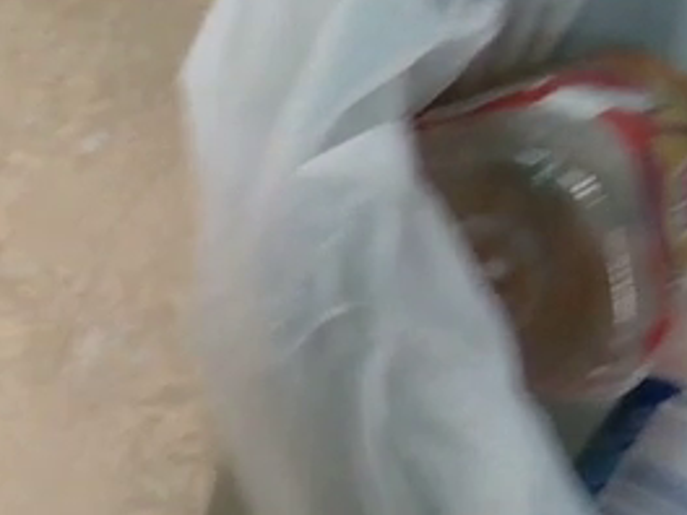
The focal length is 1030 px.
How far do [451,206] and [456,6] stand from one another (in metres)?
0.037

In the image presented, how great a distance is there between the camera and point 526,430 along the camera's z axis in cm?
14.4

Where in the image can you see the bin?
(365, 430)

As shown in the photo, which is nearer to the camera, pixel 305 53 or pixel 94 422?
pixel 305 53

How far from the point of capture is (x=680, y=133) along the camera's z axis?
22.3 centimetres

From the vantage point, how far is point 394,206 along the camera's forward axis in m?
0.142

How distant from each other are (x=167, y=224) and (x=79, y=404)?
0.296 ft

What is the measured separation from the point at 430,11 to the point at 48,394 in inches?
10.76

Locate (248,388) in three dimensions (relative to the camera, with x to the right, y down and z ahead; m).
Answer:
(-0.013, 0.018, 0.138)

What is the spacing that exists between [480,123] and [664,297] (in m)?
0.045

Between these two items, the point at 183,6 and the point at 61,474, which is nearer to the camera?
the point at 61,474

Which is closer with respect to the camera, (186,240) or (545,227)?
(545,227)

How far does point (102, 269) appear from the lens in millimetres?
420

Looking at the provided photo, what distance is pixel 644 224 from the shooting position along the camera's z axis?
189mm

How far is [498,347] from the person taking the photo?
14.8 centimetres

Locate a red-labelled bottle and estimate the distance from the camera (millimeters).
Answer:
(576, 237), 186 millimeters

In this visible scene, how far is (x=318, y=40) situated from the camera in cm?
15.3

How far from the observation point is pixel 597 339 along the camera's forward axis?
0.189 m

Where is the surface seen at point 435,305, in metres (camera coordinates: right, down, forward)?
(0.012, 0.007, 0.142)
